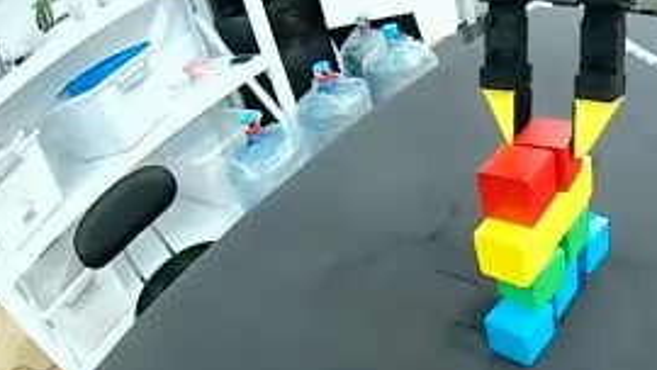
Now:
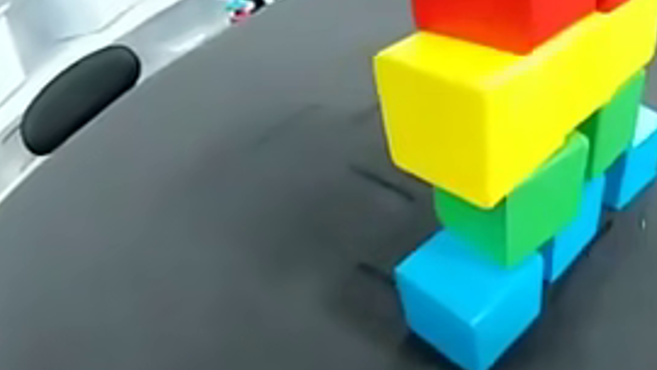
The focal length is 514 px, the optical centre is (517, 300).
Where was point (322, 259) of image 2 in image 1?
[434, 322]
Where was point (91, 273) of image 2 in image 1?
[273, 349]
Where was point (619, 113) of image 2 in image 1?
[578, 229]
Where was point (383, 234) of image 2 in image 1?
[468, 305]
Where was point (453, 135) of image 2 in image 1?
[510, 261]
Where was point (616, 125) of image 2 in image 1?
[577, 235]
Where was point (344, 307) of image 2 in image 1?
[454, 345]
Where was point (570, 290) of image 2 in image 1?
[568, 320]
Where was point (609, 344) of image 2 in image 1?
[591, 342]
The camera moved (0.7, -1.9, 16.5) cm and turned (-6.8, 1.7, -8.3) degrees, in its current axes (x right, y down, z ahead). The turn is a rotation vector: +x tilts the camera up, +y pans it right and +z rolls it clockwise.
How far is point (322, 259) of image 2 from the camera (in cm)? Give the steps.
Match in image 1: (434, 322)
Lens distortion: too large to triangulate
Depth ≈ 18.0 cm
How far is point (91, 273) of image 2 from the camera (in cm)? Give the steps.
Match in image 1: (273, 349)
Lens distortion: too large to triangulate
Depth ≈ 17.5 cm
